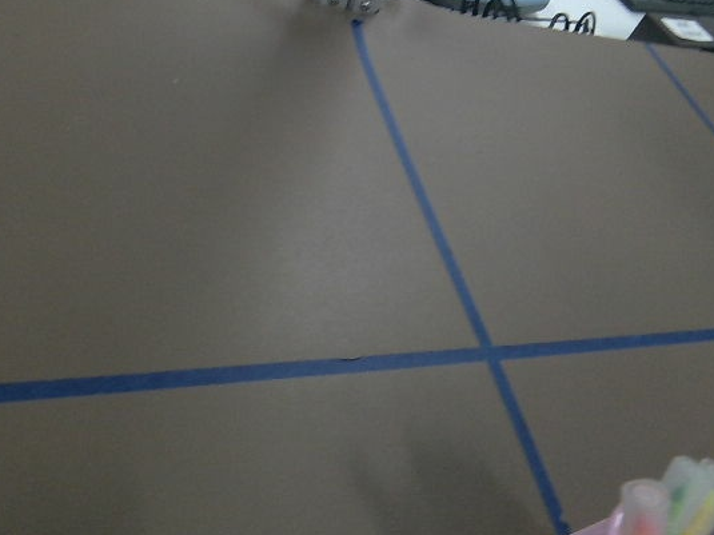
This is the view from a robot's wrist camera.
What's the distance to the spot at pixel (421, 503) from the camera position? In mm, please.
331

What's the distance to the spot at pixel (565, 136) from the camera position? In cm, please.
57.6

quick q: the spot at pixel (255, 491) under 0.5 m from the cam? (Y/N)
Y

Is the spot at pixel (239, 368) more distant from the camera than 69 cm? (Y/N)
N

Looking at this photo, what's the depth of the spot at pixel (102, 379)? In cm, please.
31.7

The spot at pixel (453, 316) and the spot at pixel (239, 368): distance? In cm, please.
14.7

